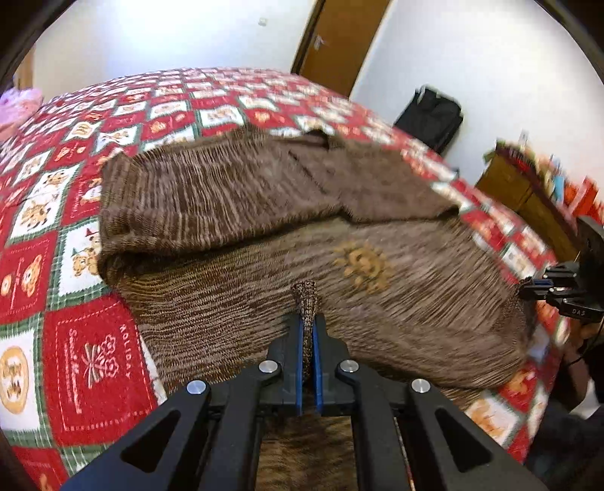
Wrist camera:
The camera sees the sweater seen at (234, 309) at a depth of 13.3cm.
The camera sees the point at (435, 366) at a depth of 14.4cm.
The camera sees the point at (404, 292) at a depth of 18.7cm.
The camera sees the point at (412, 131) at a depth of 176.1cm.
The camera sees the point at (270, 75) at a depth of 79.3cm.
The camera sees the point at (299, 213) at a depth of 19.7cm.
